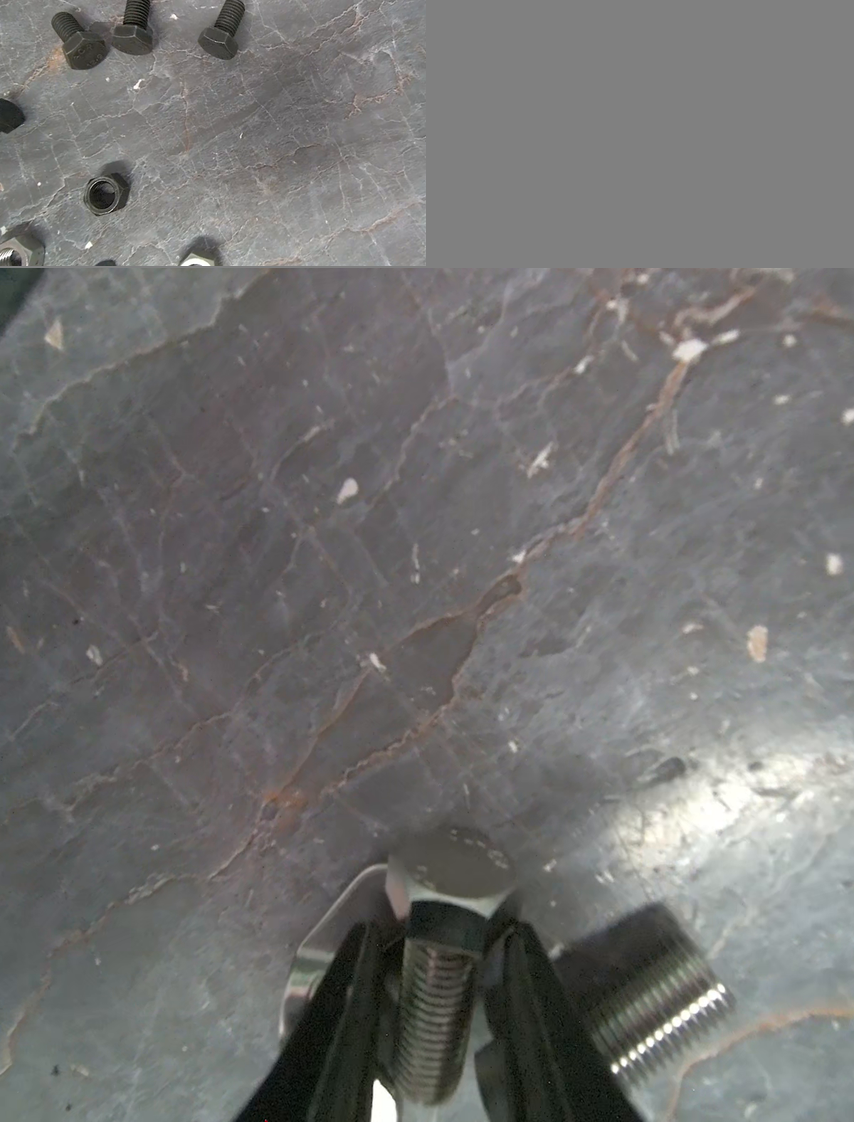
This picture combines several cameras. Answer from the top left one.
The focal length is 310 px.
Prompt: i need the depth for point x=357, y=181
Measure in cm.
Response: 18.3 cm

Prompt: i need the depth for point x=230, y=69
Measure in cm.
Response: 20.1 cm

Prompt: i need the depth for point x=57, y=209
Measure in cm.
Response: 21.6 cm

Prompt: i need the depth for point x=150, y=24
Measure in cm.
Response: 21.2 cm

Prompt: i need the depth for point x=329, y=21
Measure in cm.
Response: 19.0 cm

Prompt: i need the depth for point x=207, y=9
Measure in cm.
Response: 20.5 cm

